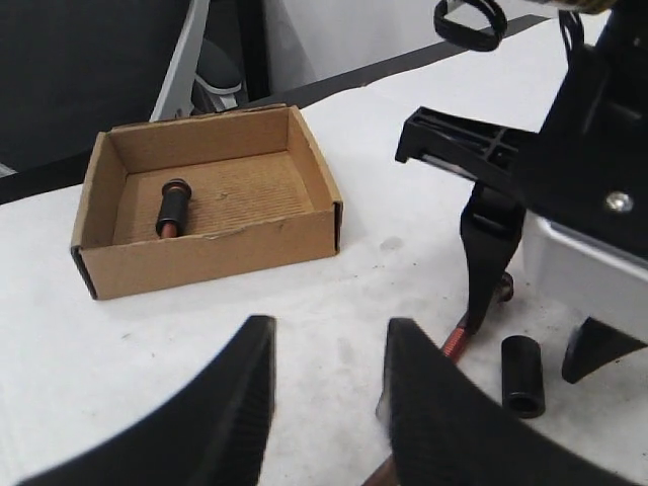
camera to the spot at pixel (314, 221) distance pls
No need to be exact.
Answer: 30 cm
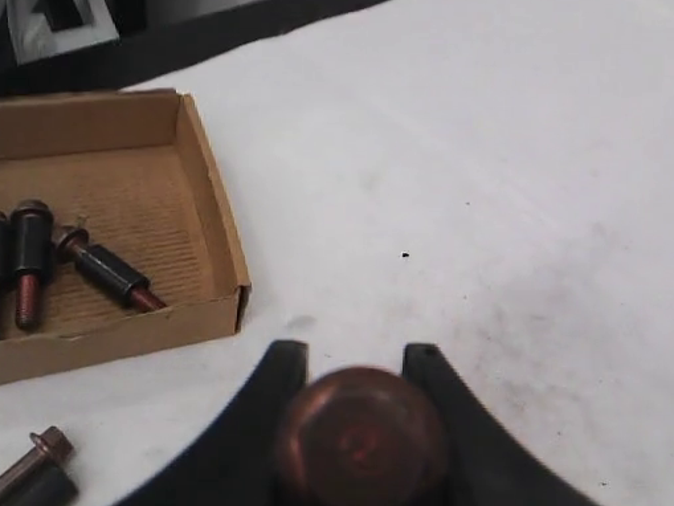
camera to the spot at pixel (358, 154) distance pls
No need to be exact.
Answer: 45 cm
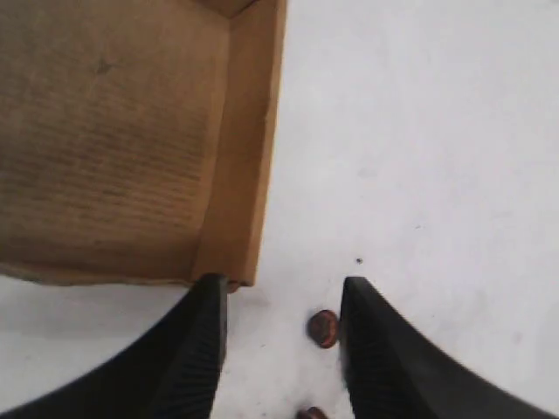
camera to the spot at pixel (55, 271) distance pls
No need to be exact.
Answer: 16 cm
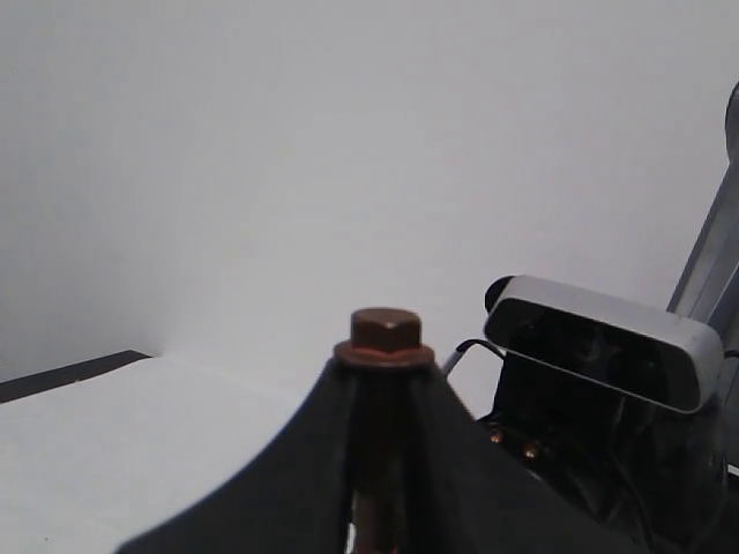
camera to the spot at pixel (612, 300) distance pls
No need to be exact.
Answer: 20 cm
